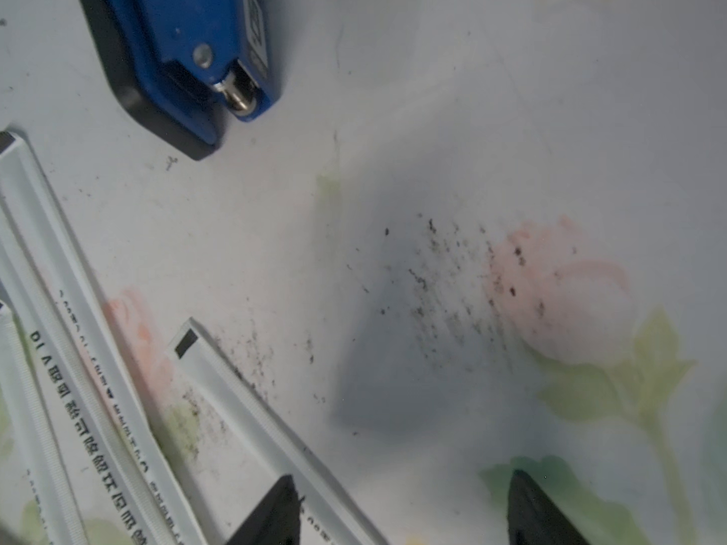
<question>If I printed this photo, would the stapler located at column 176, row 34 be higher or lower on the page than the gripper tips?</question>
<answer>higher</answer>
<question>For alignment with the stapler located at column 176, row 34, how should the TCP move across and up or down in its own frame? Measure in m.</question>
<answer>left 0.061 metres, then up 0.106 metres</answer>
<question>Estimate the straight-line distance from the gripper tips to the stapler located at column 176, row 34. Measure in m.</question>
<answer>0.133 metres</answer>
